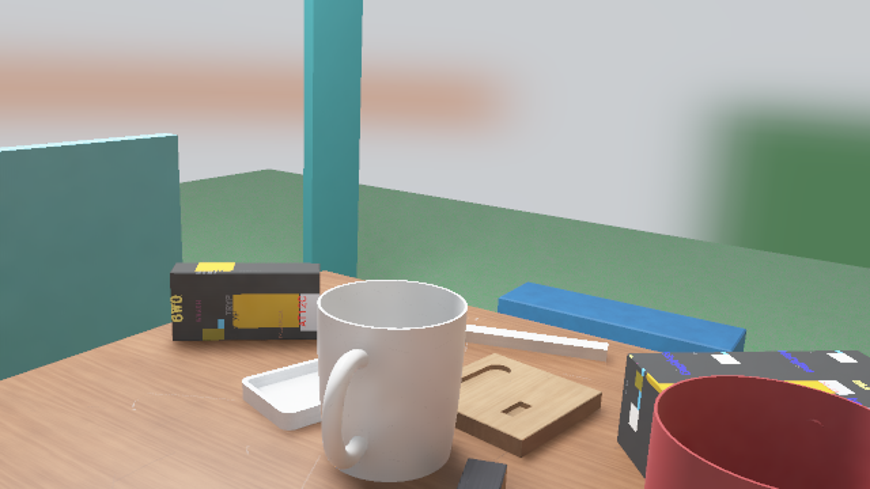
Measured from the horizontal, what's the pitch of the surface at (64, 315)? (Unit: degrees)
90 degrees.

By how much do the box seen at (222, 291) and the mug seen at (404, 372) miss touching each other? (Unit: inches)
5 inches.

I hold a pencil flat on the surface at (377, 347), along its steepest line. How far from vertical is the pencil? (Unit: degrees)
0 degrees.

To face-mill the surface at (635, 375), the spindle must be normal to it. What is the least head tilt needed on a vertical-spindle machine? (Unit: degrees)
89 degrees.

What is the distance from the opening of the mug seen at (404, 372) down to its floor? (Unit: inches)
3 inches.

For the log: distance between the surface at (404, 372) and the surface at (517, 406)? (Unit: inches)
5 inches.

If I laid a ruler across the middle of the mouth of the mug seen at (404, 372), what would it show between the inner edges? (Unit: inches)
3 inches.

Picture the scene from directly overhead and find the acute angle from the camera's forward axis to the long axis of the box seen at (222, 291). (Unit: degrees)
81 degrees.

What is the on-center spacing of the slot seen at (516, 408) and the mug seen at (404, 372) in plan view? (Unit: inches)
3 inches.

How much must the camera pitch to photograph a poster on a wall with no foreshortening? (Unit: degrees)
15 degrees.

